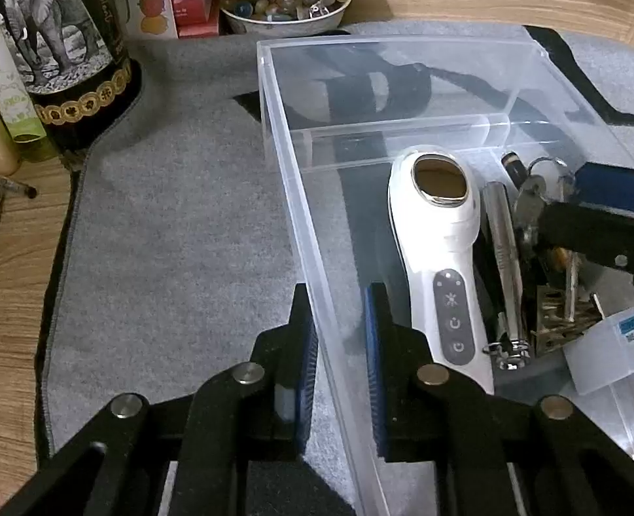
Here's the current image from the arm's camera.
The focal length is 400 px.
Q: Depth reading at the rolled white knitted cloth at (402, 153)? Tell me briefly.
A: I don't see a rolled white knitted cloth.
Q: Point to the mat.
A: (182, 218)
